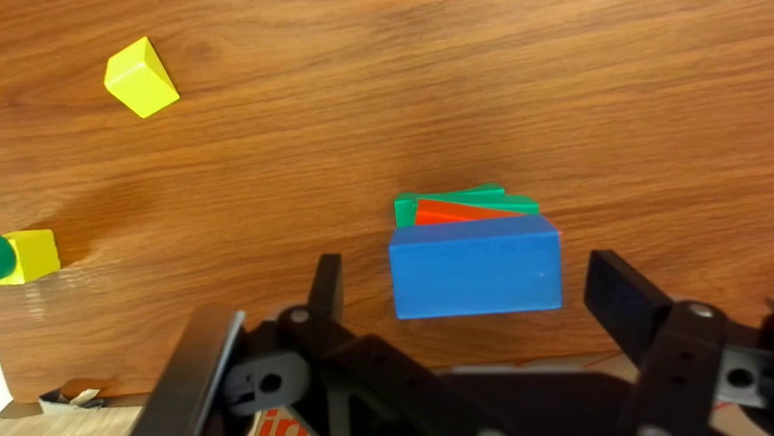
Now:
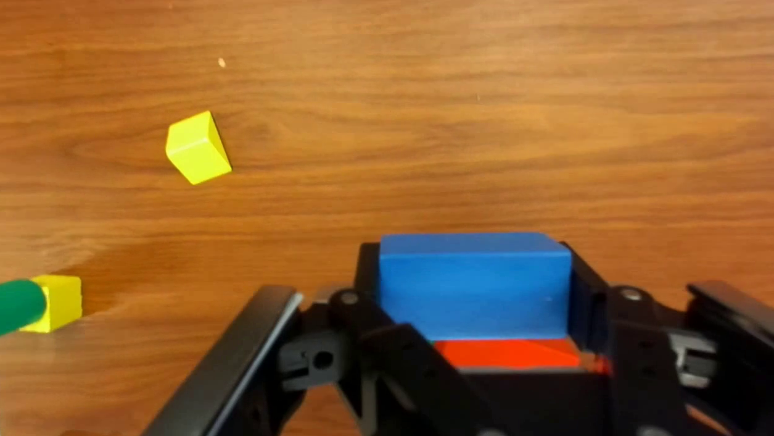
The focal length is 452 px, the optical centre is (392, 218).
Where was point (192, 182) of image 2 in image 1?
[142, 116]
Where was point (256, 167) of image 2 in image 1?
[205, 90]
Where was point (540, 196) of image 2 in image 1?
[510, 80]
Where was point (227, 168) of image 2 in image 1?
[175, 96]
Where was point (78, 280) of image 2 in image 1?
[49, 232]
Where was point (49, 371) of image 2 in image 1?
[41, 326]
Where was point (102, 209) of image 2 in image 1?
[59, 156]
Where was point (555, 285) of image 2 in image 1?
moved
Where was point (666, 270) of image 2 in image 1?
[659, 144]
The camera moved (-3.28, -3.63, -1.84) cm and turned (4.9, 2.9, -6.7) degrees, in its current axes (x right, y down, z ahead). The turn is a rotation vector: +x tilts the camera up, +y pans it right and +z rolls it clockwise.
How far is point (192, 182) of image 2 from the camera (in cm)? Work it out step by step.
Match in image 1: (142, 116)
Lens distortion: small
With the camera's turn undone = (142, 116) rotated by (-4.9, -2.9, 6.7) degrees = (128, 124)
Parallax in x = 128 − 192 = -64 px
Pixels from centre = 128 − 392 = -264 px
Depth = (focal length × move right − pixels from centre × move ahead) ÷ parallax = (452 × (-3.28) − (-264) × (-1.84)) ÷ (-64) = (-1482.56 − 485.76) ÷ (-64) = -1968.32 ÷ (-64) = 30.8 cm
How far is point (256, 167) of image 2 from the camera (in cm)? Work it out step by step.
Match in image 1: (205, 90)
Lens distortion: small
With the camera's turn undone = (205, 90) rotated by (-4.9, -2.9, 6.7) degrees = (196, 106)
Parallax in y = 106 − 167 = -61 px
Pixels from centre = 106 − 218 = -112 px
Depth = (focal length × move down − pixels from centre × move ahead) ÷ parallax = (452 × (-3.63) − (-112) × (-1.84)) ÷ (-61) = (-1640.76 − 206.08) ÷ (-61) = -1846.84 ÷ (-61) = 30.3 cm
